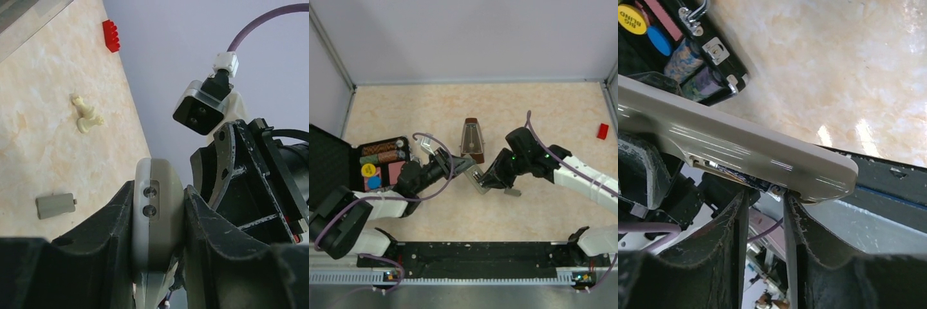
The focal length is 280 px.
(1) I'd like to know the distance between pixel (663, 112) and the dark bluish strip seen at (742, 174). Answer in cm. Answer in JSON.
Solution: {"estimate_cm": 4.6}
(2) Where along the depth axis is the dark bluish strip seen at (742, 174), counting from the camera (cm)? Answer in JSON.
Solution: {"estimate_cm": 13.7}
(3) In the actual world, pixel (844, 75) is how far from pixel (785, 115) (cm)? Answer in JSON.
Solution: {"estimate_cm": 14.1}
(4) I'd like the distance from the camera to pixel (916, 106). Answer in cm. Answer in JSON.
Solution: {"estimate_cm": 24.0}
